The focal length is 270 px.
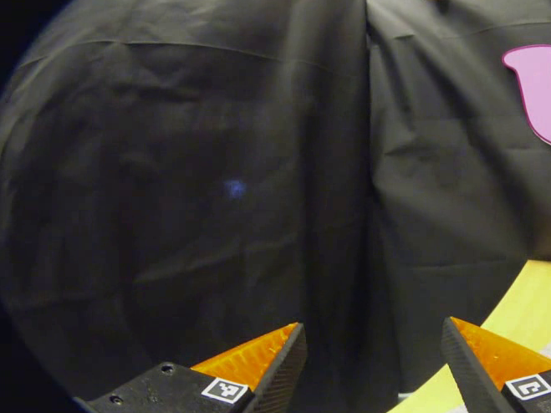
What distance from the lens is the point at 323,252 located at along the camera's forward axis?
0.52 m

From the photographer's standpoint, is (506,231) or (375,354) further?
(375,354)

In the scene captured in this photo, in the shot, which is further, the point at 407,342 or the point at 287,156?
the point at 407,342

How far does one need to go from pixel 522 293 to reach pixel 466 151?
407 millimetres

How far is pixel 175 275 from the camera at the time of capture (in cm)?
35.0

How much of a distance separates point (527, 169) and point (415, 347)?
68.5cm

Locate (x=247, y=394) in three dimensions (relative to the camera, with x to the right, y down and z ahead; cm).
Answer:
(-1.8, 7.2, 7.2)

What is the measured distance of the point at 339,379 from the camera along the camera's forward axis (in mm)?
534

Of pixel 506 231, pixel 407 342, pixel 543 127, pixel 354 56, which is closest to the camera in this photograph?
pixel 543 127

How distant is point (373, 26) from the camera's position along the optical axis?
60.3cm

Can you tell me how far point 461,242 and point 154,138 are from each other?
27.13 inches

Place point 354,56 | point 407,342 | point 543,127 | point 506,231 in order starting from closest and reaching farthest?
point 543,127, point 506,231, point 354,56, point 407,342

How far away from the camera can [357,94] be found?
1.935ft

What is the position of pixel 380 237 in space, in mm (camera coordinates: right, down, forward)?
(271, 93, 658)

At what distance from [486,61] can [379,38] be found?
0.32m

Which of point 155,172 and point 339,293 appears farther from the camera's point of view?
point 339,293

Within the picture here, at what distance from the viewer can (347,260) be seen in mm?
573

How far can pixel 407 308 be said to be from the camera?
2.116ft

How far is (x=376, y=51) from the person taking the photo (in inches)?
24.25

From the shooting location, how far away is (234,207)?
0.41 meters

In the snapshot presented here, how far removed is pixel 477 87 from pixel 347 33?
37.8 cm

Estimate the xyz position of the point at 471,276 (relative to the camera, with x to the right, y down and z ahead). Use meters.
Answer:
(0.479, 0.210, 0.521)

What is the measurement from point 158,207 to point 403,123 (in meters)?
0.60
